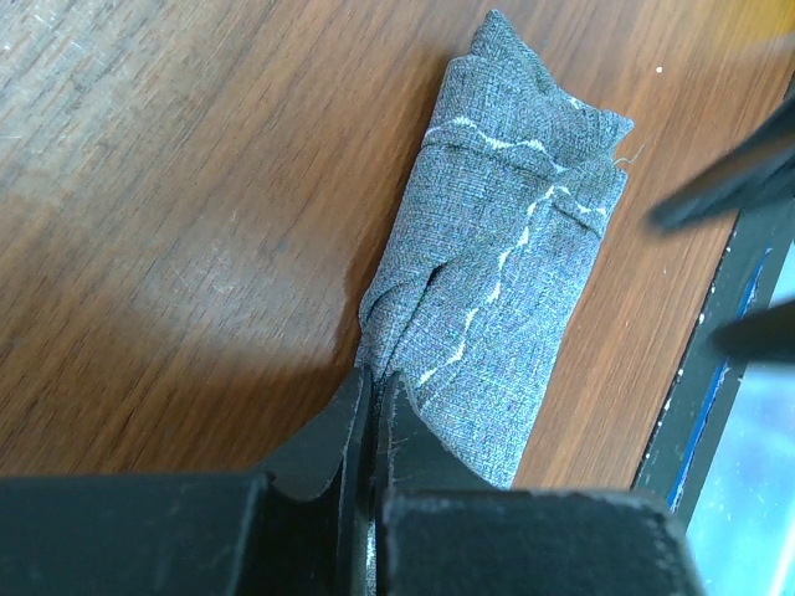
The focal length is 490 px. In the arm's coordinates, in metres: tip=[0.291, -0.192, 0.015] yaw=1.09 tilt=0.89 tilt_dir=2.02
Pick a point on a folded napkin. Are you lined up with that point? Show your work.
Folded napkin: pixel (497, 286)
Where the gripper would land if lowered vertically: (365, 375)
Offset right in the image ≈ 0.036 m
Offset up in the image ≈ 0.029 m
Image right, in the arm's axes = (cos(yaw), sin(yaw)) = (cos(1.09), sin(1.09)) = (0.462, 0.887)
Image up, in the arm's axes = (-sin(yaw), cos(yaw)) = (-0.887, 0.462)
Move = offset right × image right + offset up × image up = 0.036 × (0.462, 0.887) + 0.029 × (-0.887, 0.462) = (-0.009, 0.045) m
New position = tip + move = (0.291, -0.192) + (-0.009, 0.045) = (0.282, -0.147) m
Distance to move = √((-0.009)² + 0.045²) = 0.046 m
Lined up (within 0.02 m)? 0.046 ≥ 0.02, so no
